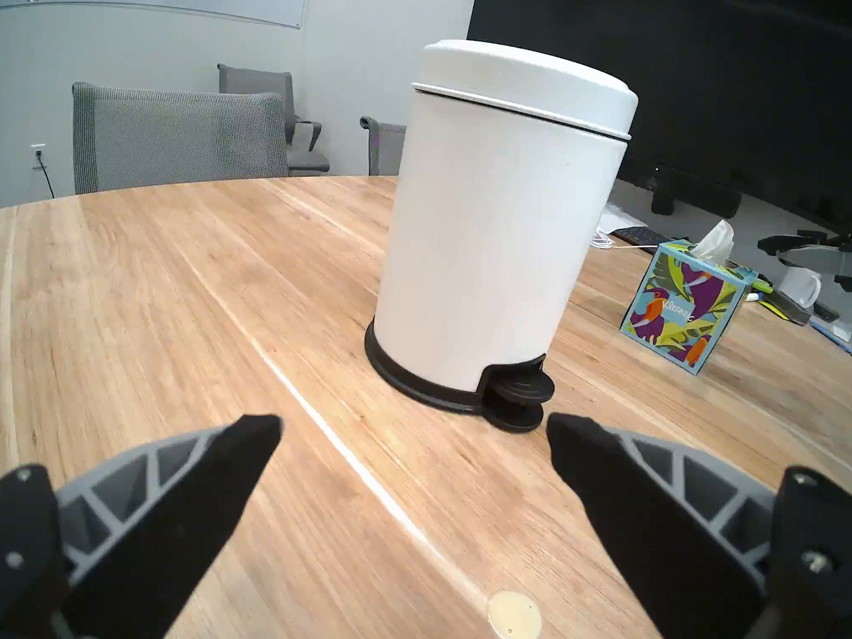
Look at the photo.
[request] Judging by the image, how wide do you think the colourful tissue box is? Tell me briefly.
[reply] Maybe 112 millimetres.
